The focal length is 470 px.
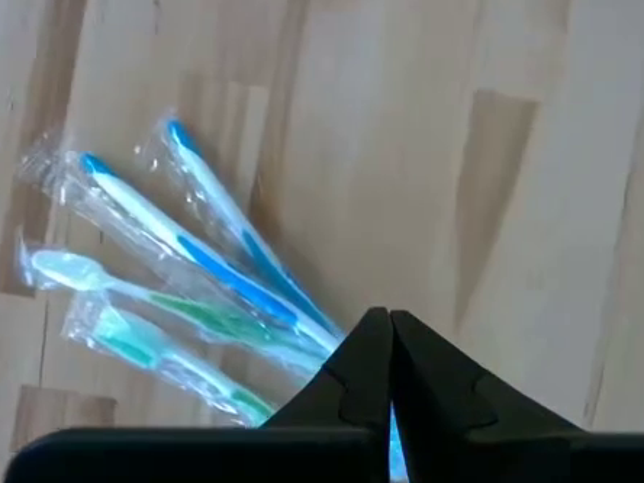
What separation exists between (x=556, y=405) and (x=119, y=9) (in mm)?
277

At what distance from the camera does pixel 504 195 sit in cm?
22.3

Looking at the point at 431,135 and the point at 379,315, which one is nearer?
the point at 379,315

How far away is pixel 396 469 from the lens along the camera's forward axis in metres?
0.219

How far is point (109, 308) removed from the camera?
21.4cm

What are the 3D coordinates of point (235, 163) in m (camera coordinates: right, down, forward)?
(-0.039, -0.036, 0.218)

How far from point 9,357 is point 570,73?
293 millimetres

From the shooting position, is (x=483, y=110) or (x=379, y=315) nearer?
(x=379, y=315)

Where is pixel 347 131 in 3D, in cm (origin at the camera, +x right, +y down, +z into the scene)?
(1.2, -5.1, 22.0)

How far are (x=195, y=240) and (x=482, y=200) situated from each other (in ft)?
0.446

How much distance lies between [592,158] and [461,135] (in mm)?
67

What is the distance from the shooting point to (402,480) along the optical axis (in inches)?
8.64

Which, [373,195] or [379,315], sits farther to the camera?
[373,195]

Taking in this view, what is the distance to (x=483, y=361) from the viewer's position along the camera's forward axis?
0.222 m

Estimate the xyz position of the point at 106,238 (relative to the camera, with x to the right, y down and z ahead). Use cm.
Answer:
(-9.7, -0.1, 21.5)

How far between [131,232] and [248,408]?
0.096 meters

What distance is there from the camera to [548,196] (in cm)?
22.4

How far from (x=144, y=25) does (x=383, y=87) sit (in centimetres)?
11.2

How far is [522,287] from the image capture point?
0.733 ft

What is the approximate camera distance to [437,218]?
0.728ft

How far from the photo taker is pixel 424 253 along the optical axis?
0.727 ft
